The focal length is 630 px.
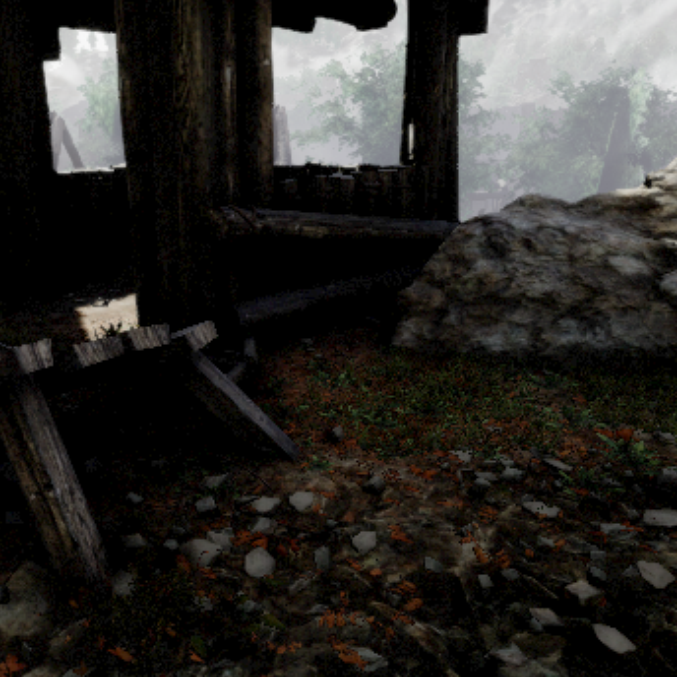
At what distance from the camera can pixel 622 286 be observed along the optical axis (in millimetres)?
4856

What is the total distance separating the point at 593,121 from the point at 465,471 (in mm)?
37394

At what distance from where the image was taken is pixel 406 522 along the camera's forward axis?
2574mm

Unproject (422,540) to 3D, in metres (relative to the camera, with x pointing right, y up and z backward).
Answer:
(0.32, -0.80, -2.46)

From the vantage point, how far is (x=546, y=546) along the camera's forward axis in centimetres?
221

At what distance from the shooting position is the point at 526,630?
2045 mm

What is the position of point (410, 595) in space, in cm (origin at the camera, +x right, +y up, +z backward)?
(25, -91, -216)

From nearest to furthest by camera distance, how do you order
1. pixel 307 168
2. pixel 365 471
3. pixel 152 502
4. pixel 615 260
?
pixel 152 502, pixel 365 471, pixel 615 260, pixel 307 168

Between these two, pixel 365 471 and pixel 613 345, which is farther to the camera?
pixel 613 345

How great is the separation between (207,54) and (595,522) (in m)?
3.66

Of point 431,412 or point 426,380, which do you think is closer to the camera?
point 431,412

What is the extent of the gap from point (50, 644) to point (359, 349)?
10.8 ft

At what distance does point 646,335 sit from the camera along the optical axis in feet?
14.8

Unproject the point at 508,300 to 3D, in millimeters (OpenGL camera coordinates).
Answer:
(1175, 224, -4871)

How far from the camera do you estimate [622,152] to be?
113 ft

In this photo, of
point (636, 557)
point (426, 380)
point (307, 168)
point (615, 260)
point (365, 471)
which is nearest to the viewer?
point (636, 557)

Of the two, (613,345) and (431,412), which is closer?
(431,412)

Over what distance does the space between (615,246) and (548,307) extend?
75 centimetres

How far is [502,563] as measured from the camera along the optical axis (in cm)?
233

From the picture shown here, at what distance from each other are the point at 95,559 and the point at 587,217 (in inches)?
187

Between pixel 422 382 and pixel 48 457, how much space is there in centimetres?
237

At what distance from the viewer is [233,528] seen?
2.46m

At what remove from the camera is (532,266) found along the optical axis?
4.98m
